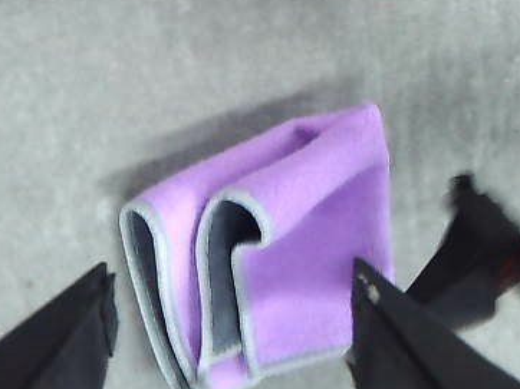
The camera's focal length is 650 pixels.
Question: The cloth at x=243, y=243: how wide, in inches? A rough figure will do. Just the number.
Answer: 5

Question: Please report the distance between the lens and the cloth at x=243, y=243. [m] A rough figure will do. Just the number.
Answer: 0.30

